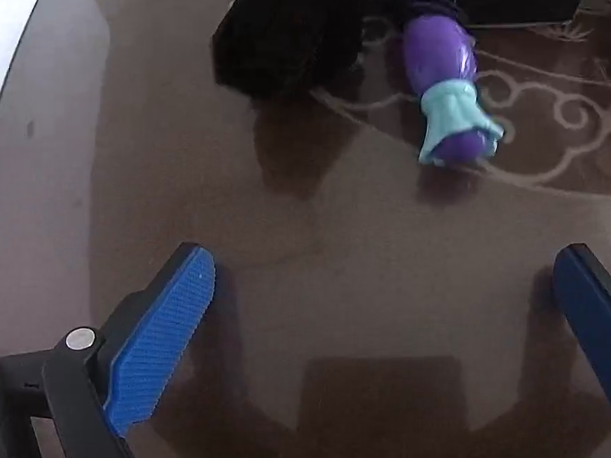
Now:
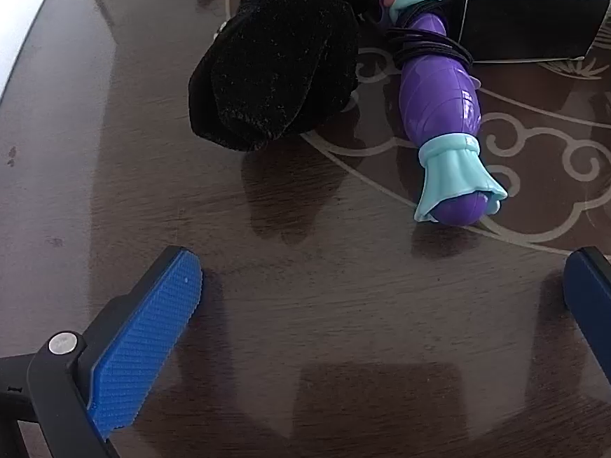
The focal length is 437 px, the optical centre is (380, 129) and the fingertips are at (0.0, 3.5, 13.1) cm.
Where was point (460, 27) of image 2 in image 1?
out of view
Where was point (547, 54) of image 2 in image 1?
[536, 18]
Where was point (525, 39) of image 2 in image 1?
[515, 5]
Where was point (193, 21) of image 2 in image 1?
[198, 2]
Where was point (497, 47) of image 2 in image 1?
[490, 13]
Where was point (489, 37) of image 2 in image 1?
[482, 3]
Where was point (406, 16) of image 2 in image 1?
out of view
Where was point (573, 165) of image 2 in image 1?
[563, 116]
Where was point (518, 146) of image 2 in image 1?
[511, 99]
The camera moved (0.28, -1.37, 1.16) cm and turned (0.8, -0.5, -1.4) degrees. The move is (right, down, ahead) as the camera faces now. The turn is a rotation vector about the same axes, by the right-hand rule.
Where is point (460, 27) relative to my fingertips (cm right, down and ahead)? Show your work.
Same point in image 1: out of view, so can't triangulate
Depth by eye ≈ 14.4 cm
Right of the camera ≈ 2.7 cm
Down from the camera ≈ -3.5 cm
Offset = (right, down, depth) − fingertips = (2.7, -3.5, 14.4) − (0.0, 3.5, 13.1) = (2.7, -7.0, 1.3) cm
Would the fingertips close on that exact spot? no
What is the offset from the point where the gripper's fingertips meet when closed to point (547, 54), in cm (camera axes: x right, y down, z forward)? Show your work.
Same point in image 1: (536, 18)
Lens distortion: too large to triangulate
Depth by eye ≈ 16.1 cm
Right of the camera ≈ 6.6 cm
Down from the camera ≈ -3.0 cm
Offset = (right, down, depth) − fingertips = (6.6, -3.0, 16.1) − (0.0, 3.5, 13.1) = (6.6, -6.5, 3.0) cm
Would the fingertips close on that exact spot? no
